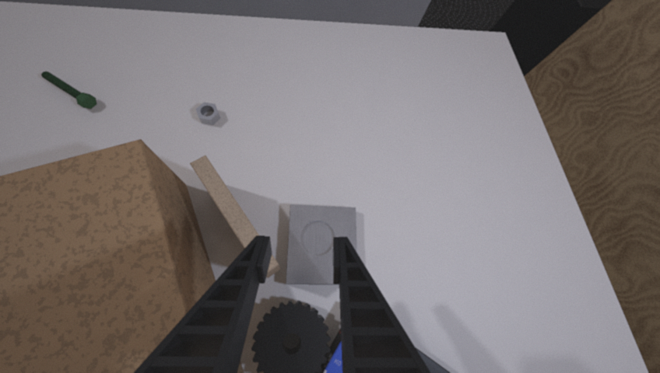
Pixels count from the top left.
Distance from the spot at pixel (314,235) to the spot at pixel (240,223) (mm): 77 millimeters
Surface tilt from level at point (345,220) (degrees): 0 deg
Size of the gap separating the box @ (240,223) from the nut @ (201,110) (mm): 66 millimeters
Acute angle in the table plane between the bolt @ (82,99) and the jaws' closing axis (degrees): 30 deg
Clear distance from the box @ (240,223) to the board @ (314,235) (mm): 5 millimeters
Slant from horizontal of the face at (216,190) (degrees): 0 deg
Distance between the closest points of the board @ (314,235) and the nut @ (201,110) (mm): 118 millimeters
